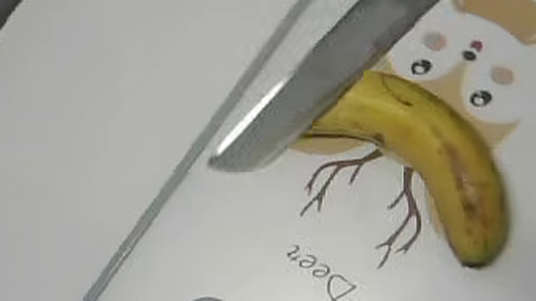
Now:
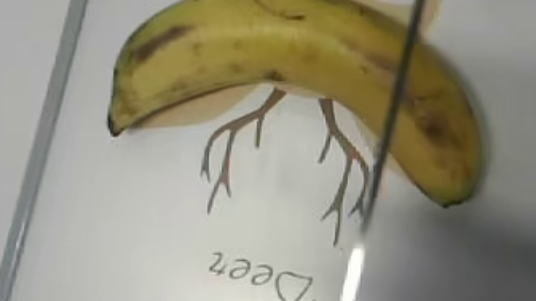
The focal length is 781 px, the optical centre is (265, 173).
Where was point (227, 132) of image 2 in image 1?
[333, 167]
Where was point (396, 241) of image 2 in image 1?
[423, 281]
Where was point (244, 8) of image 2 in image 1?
[375, 86]
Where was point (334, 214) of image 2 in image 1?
[386, 247]
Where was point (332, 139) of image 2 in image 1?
[403, 196]
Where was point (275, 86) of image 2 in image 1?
[377, 147]
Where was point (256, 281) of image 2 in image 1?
[315, 273]
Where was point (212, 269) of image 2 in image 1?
[289, 255]
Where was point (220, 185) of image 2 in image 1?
[315, 201]
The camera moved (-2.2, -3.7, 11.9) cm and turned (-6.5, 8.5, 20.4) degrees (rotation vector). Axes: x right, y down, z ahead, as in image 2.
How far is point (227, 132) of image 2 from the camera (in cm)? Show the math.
In image 1: (333, 167)
Lens distortion: small
Without the rotation = (333, 167) rotated by (6.5, -8.5, -20.4) degrees = (197, 77)
Shift in y = 77 - 132 = -55 px
Pixels from centre = 77 - 173 = -96 px
Depth = (focal length * move down - pixels from centre * move ahead) / shift = (781 * (-3.7) - (-96) * 11.9) / (-55) = (-2889.7 - (-1142.4)) / (-55) = -1747.3 / (-55) = 31.8 cm
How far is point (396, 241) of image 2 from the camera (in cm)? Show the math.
In image 1: (423, 281)
Lens distortion: small
Without the rotation = (423, 281) rotated by (6.5, -8.5, -20.4) degrees = (318, 152)
Shift in y = 152 - 241 = -89 px
Pixels from centre = 152 - 173 = -21 px
Depth = (focal length * move down - pixels from centre * move ahead) / shift = (781 * (-3.7) - (-21) * 11.9) / (-89) = (-2889.7 - (-249.9)) / (-89) = -2639.8 / (-89) = 29.7 cm
